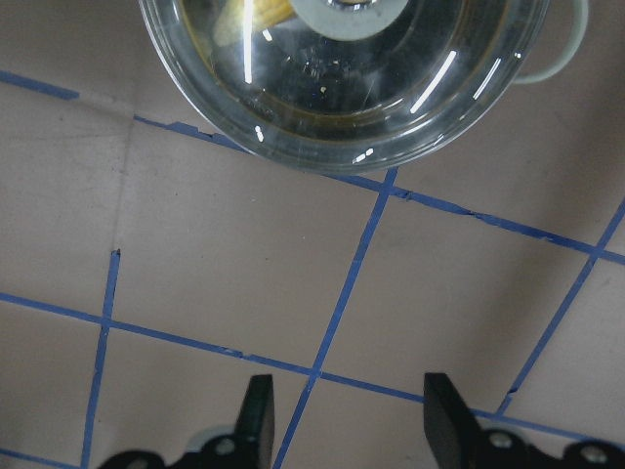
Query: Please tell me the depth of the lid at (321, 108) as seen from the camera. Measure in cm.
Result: 38.0 centimetres
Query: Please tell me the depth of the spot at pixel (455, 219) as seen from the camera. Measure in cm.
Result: 46.0 centimetres
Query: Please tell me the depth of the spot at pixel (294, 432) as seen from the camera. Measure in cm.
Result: 57.0 centimetres
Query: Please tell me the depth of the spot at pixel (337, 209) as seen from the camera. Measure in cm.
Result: 45.6 centimetres
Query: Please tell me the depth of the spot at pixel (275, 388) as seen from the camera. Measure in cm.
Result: 54.2 centimetres
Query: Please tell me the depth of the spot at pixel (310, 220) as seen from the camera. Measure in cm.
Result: 46.1 centimetres
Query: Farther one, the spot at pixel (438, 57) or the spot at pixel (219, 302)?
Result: the spot at pixel (219, 302)
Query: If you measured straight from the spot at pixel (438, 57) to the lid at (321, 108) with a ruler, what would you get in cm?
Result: 10.2 centimetres
